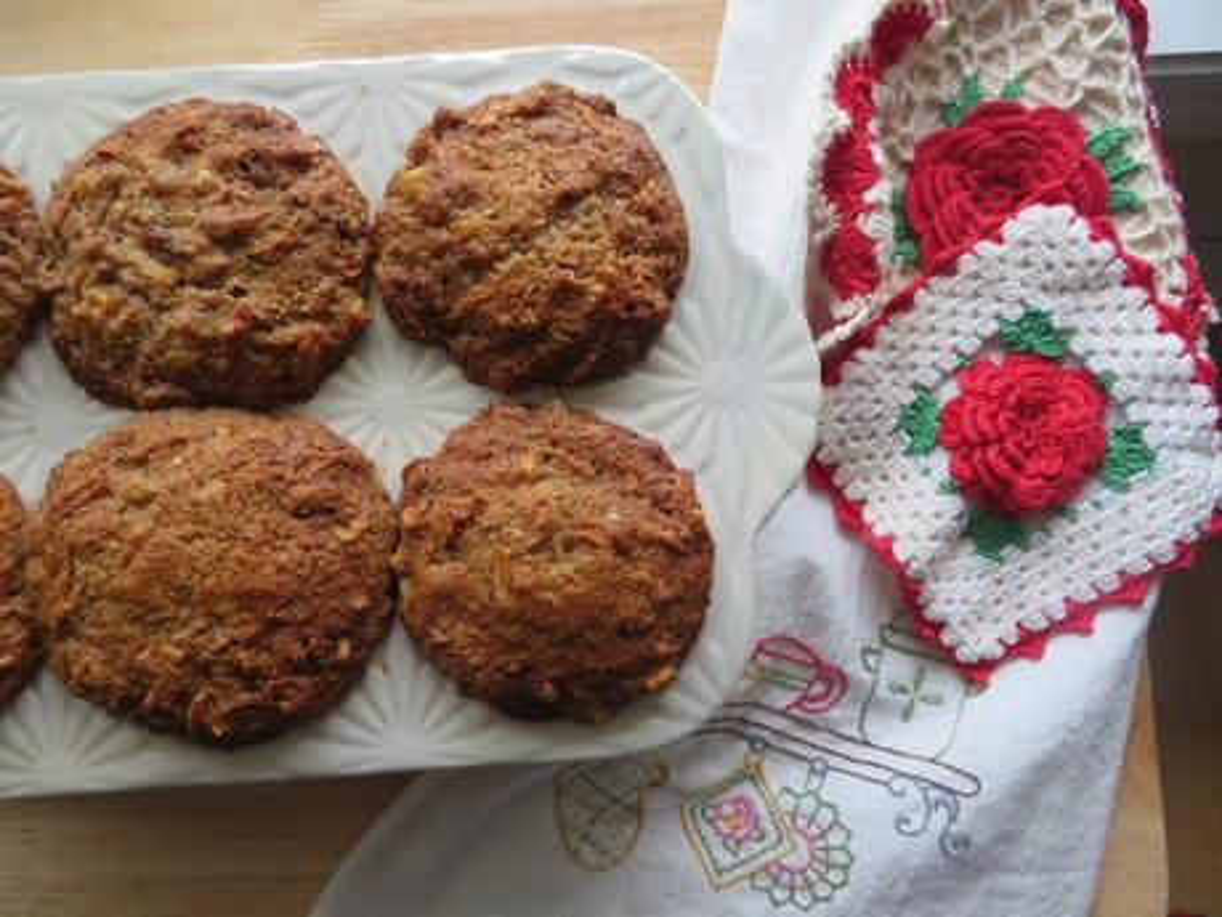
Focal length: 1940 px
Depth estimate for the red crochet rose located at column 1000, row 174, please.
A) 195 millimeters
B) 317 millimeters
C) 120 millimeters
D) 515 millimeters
D
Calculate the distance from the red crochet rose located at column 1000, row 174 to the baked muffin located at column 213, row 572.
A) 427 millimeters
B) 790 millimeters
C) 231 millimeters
C
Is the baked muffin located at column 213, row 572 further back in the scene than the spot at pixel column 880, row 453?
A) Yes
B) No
B
